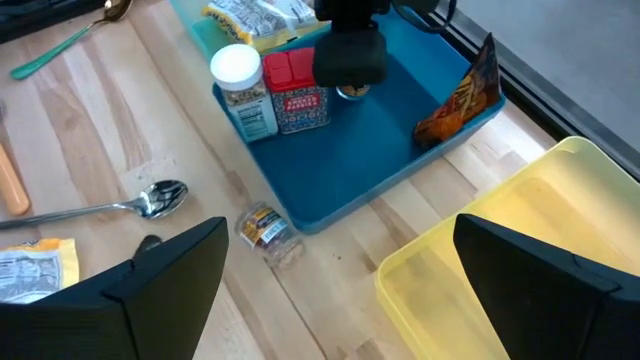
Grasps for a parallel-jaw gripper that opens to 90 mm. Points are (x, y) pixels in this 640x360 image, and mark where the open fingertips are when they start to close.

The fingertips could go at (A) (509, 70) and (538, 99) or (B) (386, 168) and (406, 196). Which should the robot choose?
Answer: B

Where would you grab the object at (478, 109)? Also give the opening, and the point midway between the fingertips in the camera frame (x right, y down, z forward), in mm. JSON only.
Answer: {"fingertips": [[362, 189], [375, 209]], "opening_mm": 25, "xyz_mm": [53, 22, 341]}

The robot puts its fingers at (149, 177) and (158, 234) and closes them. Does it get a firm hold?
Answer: Yes

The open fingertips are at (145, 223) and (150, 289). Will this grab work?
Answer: No

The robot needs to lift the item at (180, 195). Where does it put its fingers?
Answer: [[149, 182], [160, 229]]

